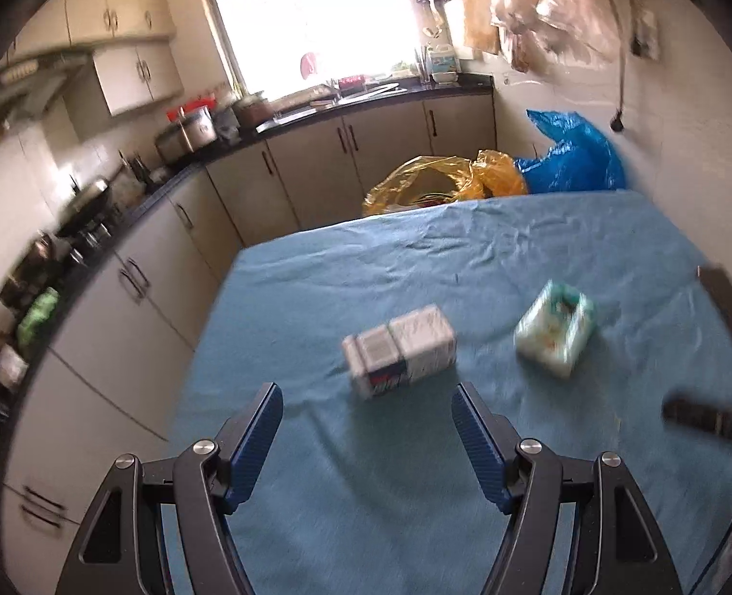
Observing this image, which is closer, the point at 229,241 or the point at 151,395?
the point at 151,395

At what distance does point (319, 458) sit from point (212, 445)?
134 mm

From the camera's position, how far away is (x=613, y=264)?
0.817 feet

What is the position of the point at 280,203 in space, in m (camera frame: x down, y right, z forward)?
(-0.479, -0.434, 1.416)

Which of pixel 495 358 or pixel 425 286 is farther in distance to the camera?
pixel 425 286

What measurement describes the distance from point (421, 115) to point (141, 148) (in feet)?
5.396

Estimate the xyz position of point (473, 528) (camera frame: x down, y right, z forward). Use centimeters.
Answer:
(13.8, 6.5, 13.0)

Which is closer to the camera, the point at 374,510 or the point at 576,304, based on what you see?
the point at 374,510

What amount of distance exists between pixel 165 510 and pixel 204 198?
138.3cm

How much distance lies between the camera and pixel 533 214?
1.120ft

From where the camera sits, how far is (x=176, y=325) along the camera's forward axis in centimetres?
94.8

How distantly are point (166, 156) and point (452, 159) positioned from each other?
1379mm

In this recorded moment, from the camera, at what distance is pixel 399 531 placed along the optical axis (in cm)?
13.9

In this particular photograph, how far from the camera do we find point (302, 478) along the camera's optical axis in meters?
0.177

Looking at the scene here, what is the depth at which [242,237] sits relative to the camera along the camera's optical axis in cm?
153.5

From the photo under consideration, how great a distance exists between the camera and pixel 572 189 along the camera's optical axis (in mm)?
508

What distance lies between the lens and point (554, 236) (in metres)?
0.303

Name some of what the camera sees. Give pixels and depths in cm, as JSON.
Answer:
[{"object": "blue tablecloth", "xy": [370, 509], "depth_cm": 15.4}]
